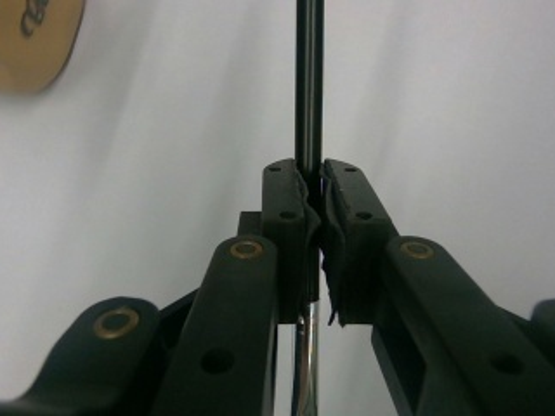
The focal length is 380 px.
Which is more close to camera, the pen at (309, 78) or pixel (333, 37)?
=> the pen at (309, 78)
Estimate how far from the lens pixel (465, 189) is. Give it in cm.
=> 17.2 cm
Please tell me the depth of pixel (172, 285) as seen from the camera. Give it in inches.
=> 7.1 in
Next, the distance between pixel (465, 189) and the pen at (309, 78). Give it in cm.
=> 11.3 cm
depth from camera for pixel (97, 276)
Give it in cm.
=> 18.2 cm
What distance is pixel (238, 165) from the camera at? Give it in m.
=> 0.178 m
